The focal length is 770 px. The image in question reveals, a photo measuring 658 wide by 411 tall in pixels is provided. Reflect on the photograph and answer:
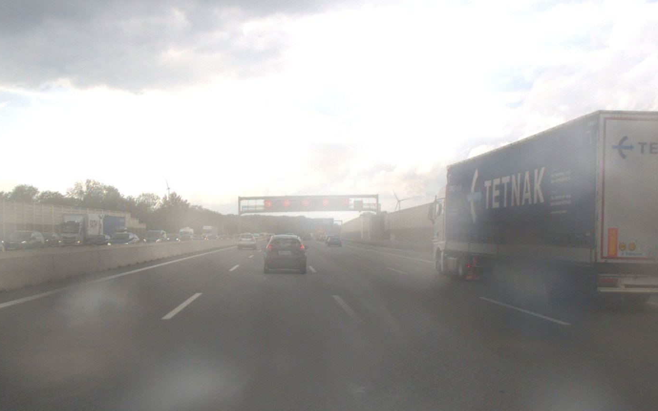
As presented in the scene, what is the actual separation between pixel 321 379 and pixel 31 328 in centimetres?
612

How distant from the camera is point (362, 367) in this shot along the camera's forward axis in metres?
8.85

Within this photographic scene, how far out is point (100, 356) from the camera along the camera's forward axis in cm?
945

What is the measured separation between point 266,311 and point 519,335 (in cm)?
494

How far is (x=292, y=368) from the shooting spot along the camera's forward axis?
28.4ft

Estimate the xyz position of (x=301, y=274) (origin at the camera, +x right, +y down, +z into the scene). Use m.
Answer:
(-1.02, 2.42, 28.41)

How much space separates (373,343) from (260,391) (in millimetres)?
3557

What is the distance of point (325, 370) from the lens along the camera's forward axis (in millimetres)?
8843

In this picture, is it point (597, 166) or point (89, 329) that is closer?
point (89, 329)

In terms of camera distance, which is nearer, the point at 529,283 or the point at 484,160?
the point at 529,283

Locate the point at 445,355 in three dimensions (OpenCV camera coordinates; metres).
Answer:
(1.49, 1.83, 9.91)

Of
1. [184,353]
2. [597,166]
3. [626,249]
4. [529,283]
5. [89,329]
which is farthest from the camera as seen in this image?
[529,283]

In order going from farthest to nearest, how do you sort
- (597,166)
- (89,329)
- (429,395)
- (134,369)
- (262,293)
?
(262,293) > (597,166) > (89,329) > (134,369) > (429,395)

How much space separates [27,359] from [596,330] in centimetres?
887

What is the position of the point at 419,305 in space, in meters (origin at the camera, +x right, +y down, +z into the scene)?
(1.97, 2.07, 16.80)

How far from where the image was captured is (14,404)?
6671mm

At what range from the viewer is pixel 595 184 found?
1646 cm

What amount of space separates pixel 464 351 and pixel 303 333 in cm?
281

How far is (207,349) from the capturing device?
10.0m

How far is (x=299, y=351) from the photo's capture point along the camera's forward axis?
9921mm

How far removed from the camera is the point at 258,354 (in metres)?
9.66

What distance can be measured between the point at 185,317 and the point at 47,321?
2.43 metres
